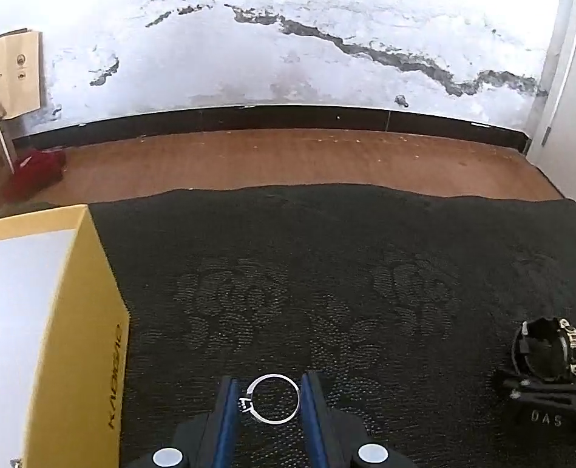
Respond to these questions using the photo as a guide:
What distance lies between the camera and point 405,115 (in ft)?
5.10

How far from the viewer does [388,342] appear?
266 millimetres

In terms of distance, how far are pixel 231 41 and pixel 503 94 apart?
126.7 centimetres

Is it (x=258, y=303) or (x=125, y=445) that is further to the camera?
(x=258, y=303)

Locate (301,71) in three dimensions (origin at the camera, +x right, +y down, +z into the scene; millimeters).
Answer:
(60, -661, 1404)

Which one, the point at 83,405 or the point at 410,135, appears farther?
the point at 410,135

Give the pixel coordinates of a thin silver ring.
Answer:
(275, 376)

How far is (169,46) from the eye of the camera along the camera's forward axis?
1254mm

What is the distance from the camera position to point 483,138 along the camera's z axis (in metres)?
1.65

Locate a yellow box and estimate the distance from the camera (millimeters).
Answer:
(93, 325), 184 millimeters

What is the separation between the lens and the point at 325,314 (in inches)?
11.07

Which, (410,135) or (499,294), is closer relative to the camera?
(499,294)

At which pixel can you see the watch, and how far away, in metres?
(547, 346), 0.235 metres

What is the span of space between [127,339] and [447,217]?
34.6 cm

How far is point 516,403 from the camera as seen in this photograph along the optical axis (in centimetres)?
22.0

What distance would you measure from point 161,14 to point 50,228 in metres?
1.31

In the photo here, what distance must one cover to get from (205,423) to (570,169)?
74.16 inches

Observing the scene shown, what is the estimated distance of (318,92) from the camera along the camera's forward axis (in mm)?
1468

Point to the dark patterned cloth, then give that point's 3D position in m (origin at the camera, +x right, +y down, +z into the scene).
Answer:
[324, 275], at (0.031, 0.034, 0.312)

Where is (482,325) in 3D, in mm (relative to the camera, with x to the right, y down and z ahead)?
(168, 72, 281)

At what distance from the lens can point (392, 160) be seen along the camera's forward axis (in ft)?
4.64
